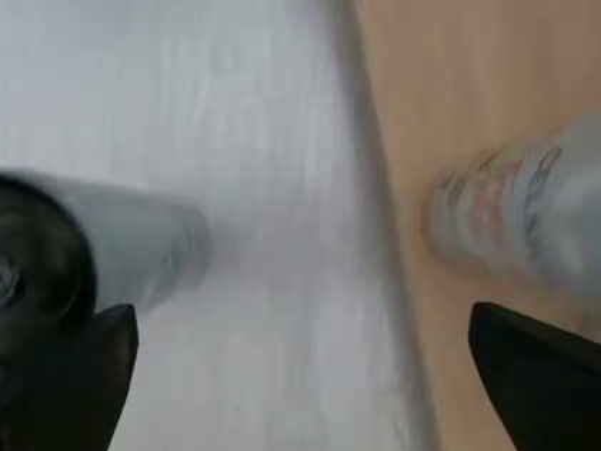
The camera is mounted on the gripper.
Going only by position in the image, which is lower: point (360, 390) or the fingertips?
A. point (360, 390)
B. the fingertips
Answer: A
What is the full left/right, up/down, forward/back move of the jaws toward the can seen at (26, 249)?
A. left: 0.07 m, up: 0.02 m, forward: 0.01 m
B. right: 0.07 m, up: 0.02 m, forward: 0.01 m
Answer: A
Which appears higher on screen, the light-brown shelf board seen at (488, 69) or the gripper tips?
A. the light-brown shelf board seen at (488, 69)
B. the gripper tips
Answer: A
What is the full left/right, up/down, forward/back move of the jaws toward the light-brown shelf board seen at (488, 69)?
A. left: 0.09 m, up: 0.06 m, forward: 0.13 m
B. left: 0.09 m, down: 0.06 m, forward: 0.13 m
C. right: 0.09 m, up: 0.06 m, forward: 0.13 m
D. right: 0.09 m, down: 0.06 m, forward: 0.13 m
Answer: C
